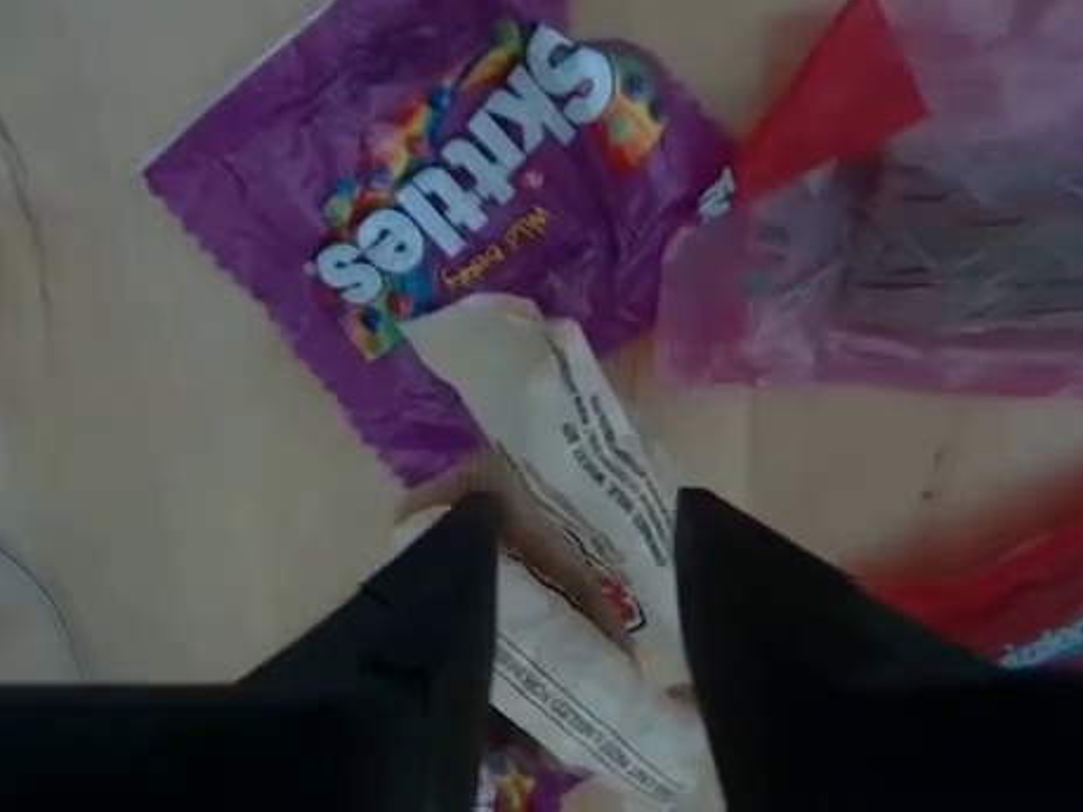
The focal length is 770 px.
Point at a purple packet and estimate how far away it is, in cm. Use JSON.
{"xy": [449, 154], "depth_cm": 12.3}
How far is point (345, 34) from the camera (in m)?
0.119
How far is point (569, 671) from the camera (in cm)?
14.6
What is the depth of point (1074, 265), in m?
0.129
